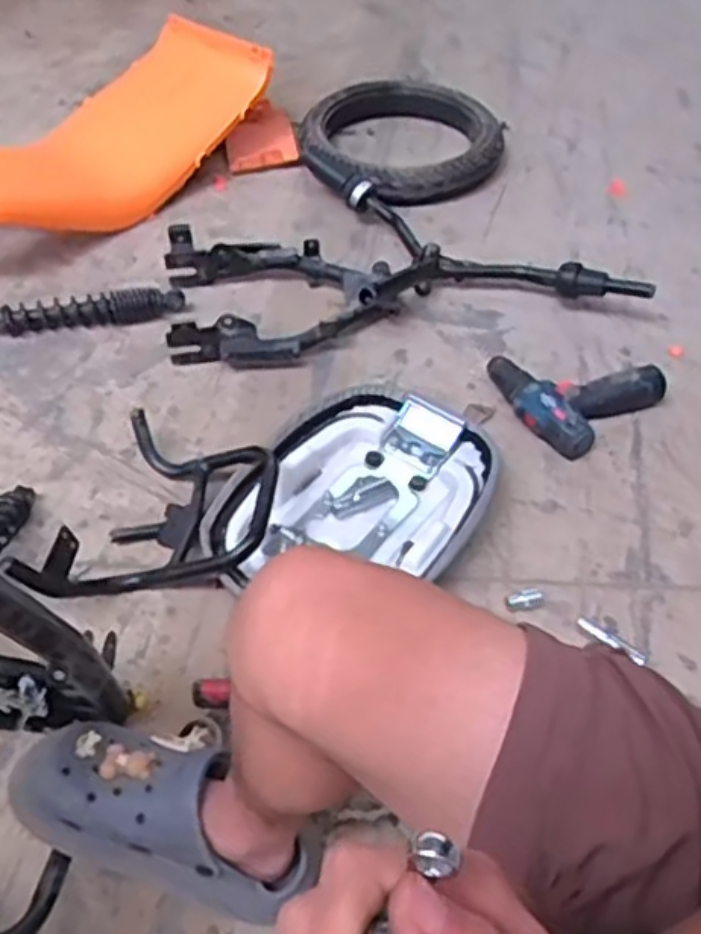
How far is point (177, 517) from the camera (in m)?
0.928
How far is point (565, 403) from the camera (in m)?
1.156
